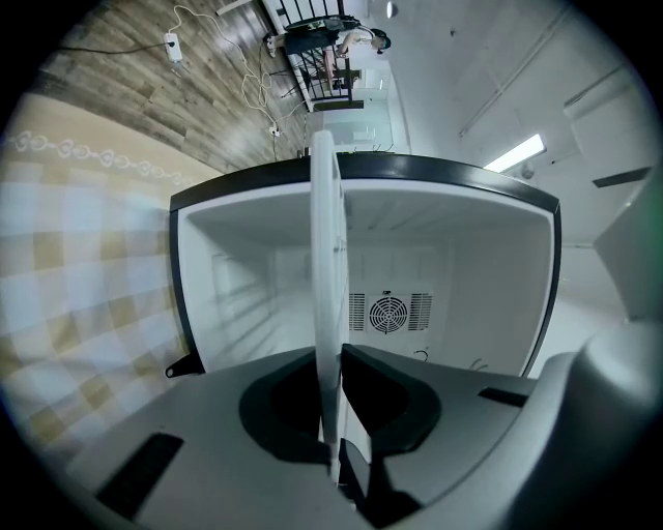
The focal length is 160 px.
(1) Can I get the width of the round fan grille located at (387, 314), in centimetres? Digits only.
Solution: 6.7
